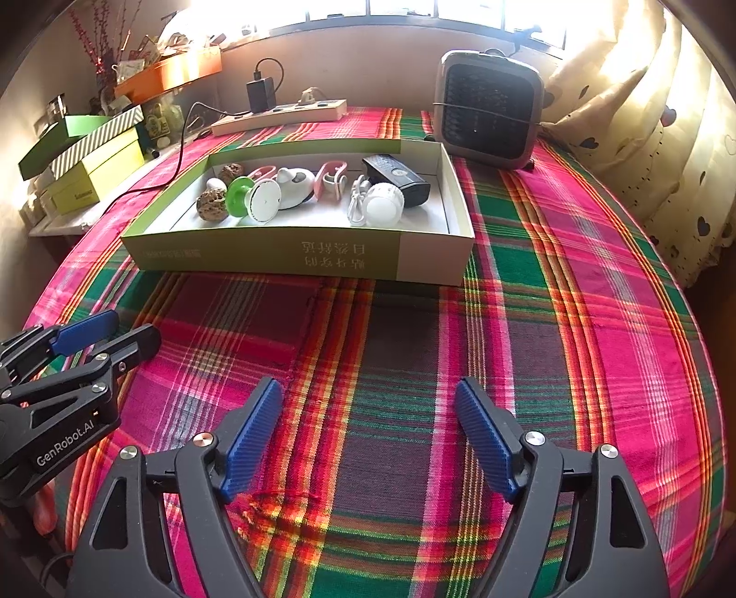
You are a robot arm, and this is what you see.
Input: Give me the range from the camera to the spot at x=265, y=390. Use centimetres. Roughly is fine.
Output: 10
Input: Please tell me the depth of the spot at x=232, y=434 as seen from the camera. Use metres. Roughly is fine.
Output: 0.07
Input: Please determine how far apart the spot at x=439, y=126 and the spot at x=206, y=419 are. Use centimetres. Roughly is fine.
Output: 33
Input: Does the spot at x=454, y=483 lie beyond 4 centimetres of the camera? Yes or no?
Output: Yes
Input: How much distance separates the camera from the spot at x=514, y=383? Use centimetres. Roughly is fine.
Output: 12
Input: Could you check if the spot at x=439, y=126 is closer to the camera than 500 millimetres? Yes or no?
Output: Yes
